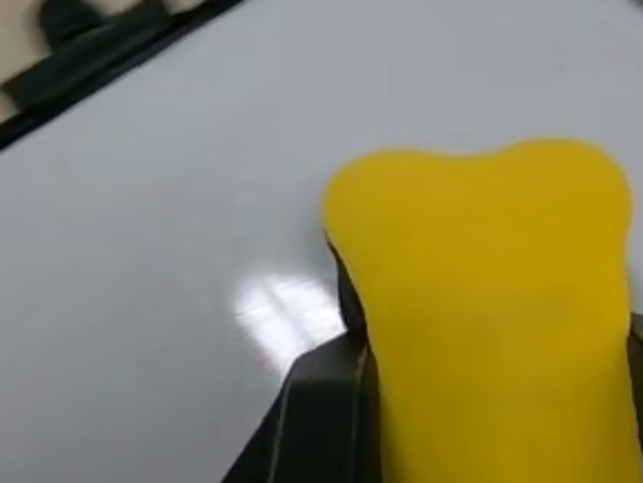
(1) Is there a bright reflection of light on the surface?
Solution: Yes, a bright patch of light is reflected on the surface.
(2) Please tell me whether the spot at (x=270, y=290) or the spot at (x=452, y=375) is farther from the camera.
Solution: the spot at (x=270, y=290)
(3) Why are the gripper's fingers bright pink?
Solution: The gripper's fingers aren't pink; they are black or very dark.
(4) From this vantage point, how far off is the yellow eraser located at (x=490, y=301), in centimeters?
Solution: 9.6 cm
(5) how far away is the spot at (x=392, y=432) from the yellow eraser located at (x=490, y=301)
In centimeters, please.
Solution: 1.9 cm
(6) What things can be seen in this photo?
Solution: A yellow eraser-like object with a wavy end, dark gripper fingers, a shiny whiteboard-like surface with a dark edge, and a dark object at the top left.
(7) Estimate how far from the lens the spot at (x=392, y=432) is. In centimeters, please.
Solution: 9.0 cm
